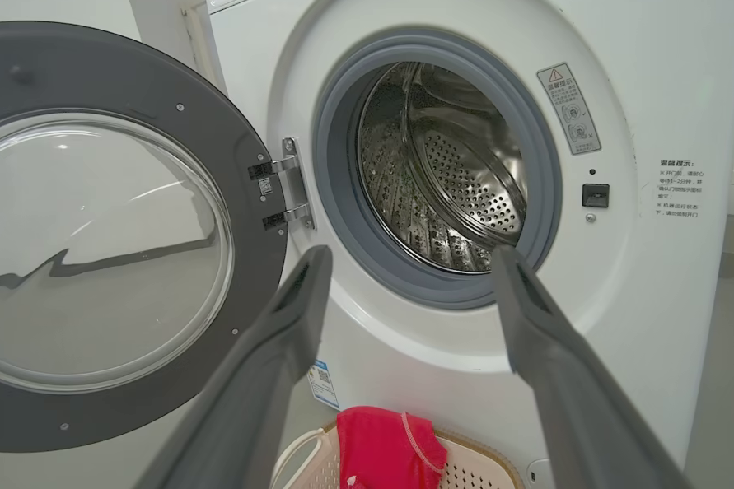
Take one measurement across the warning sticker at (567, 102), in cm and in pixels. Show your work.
Physical span ≈ 8.0 cm
Edge pixels: (551, 66), (589, 152)
Apparent span = √((589 − 551)² + (152 − 66)²) = 94 px
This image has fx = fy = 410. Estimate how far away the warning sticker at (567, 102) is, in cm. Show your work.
Depth = focal length × physical span ÷ apparent span = 410 × 8.0 ÷ 94 = 34.9 cm
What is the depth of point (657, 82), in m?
0.29
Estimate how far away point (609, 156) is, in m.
0.34
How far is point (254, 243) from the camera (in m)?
0.55
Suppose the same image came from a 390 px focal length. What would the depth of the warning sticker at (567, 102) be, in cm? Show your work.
Depth = focal length × physical span ÷ apparent span = 390 × 8.0 ÷ 94 = 33.2 cm
